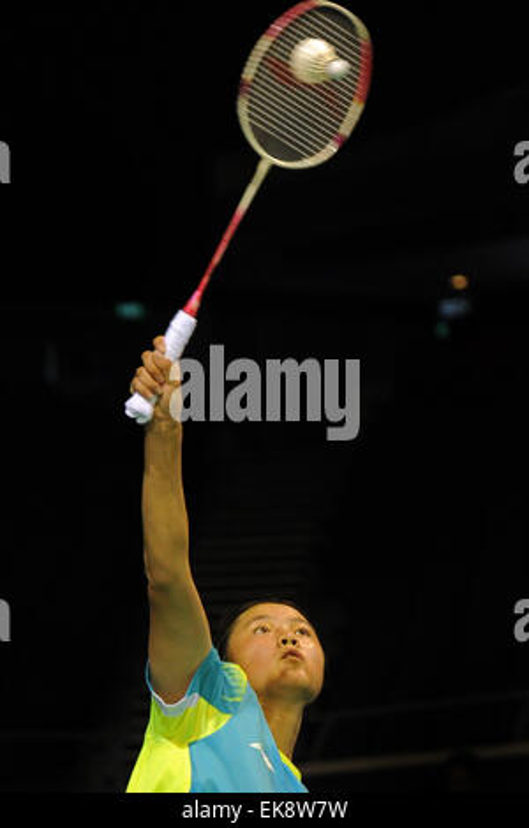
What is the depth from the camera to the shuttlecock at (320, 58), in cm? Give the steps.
Edge pixels: (289, 66), (350, 66)
True size across the view ≈ 12.8 cm
Size in pixels = 350 - 289 = 61 px
Focal length ≈ 2760 px
Depth = focal length * true size / size in pixels = 2760 * 12.8 / 61 = 579.1 cm
